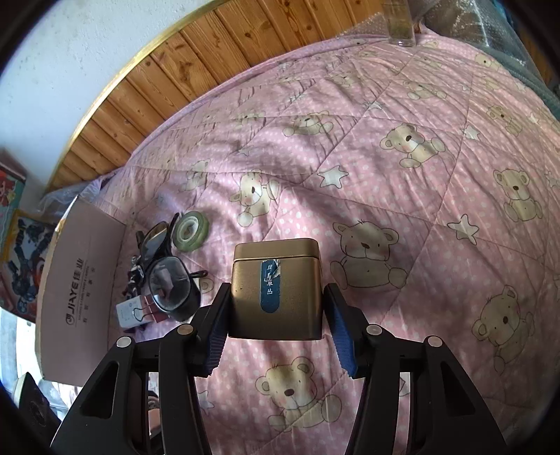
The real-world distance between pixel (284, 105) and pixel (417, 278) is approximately 28.9 cm.
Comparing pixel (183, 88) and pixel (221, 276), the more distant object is pixel (183, 88).
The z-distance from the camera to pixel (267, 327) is 9.5 cm.
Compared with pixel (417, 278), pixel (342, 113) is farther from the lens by 10.4 cm.
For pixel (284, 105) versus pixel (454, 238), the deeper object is pixel (284, 105).
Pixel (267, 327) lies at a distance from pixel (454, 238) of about 14.4 cm.
